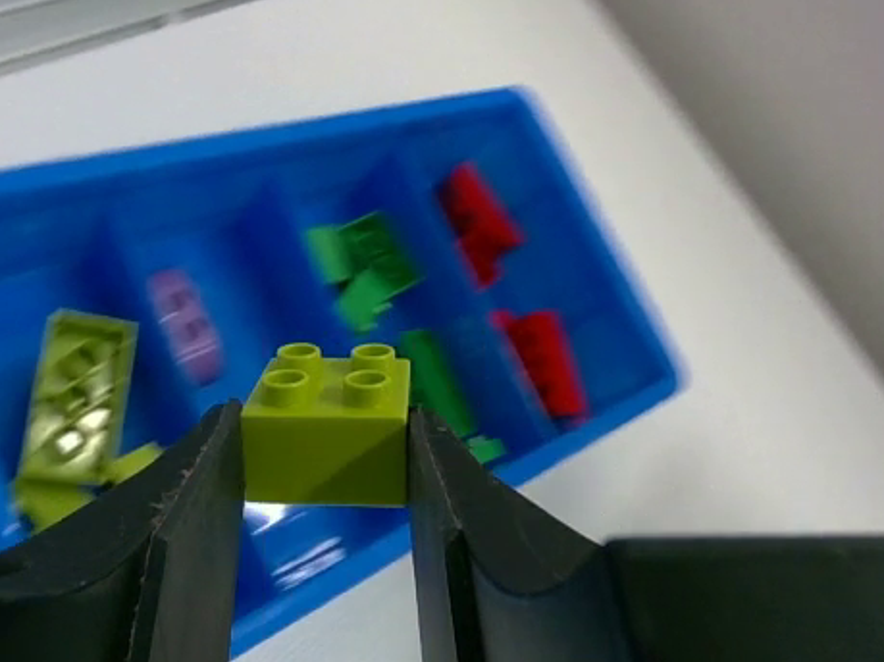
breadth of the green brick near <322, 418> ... 3.0 centimeters
